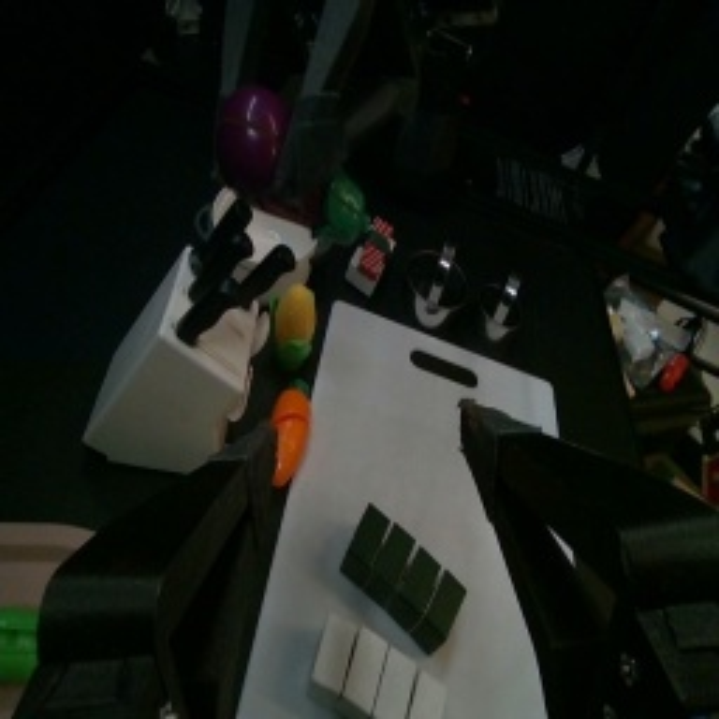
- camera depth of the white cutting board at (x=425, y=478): 423 millimeters
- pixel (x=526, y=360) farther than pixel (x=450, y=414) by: 71 millimeters
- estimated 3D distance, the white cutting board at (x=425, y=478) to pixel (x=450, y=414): 71 millimeters
